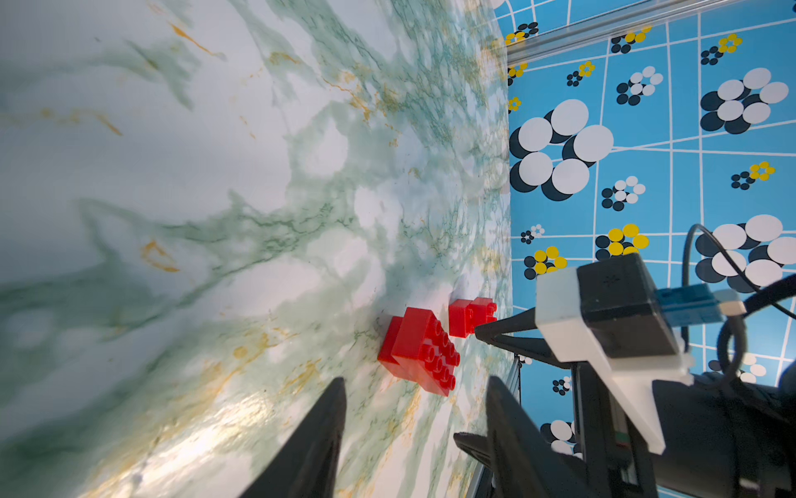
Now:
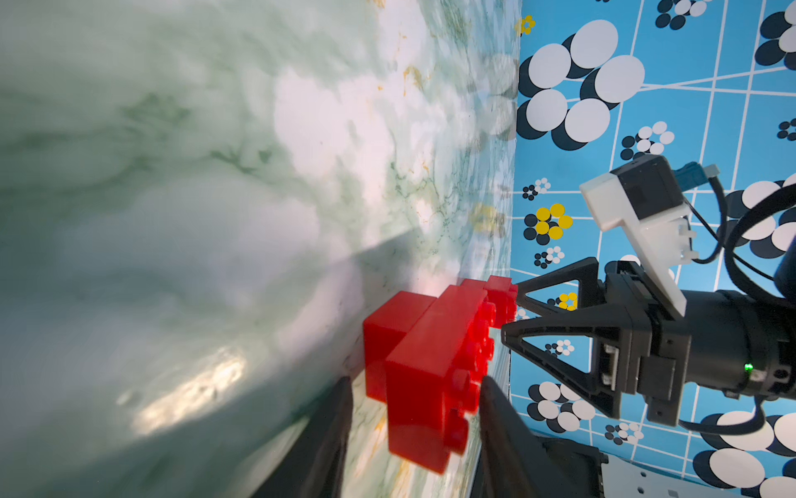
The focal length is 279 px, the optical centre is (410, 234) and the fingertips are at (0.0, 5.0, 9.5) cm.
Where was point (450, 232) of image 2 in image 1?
[442, 262]
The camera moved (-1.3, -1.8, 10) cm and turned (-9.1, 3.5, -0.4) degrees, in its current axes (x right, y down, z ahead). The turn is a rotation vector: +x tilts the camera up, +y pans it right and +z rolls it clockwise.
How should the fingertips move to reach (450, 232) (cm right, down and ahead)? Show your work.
Match in image 1: (442, 262)
Lens distortion: small
Without the rotation = (442, 262) rotated by (9.1, -3.5, 0.4) degrees = (425, 218)
Shift in x = 425 - 450 = -25 px
Pixels from centre = 425 - 410 = 15 px
Depth = (focal length * move right - pixels from centre * move ahead) / shift = (279 * (-1.3) - 15 * 10) / (-25) = (-362.7 - 150) / (-25) = -512.7 / (-25) = 20.5 cm
Right of the camera = (x - centre x) * depth / focal length = (450 - 410) * 20.5 / 279 = 2.9 cm
Down from the camera = (y - centre y) * depth / focal length = (232 - 234) * 20.5 / 279 = -0.1 cm
Offset = (right, down, depth) - fingertips = (2.9, -0.1, 20.5) - (0.0, 5.0, 9.5) = (2.9, -5.1, 11.0) cm
Between the fingers? no
